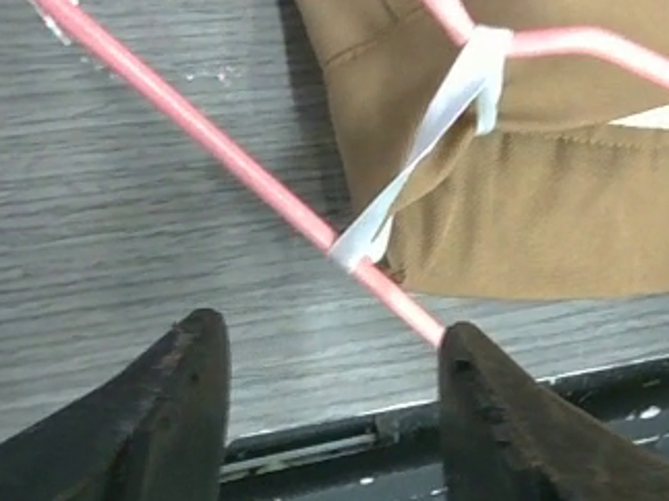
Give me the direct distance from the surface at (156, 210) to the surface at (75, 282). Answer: 2.3 centimetres.
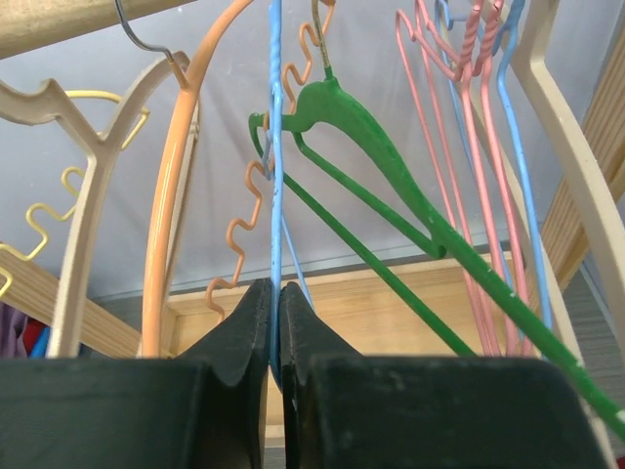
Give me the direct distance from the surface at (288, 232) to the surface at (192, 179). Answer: 18.5 centimetres.
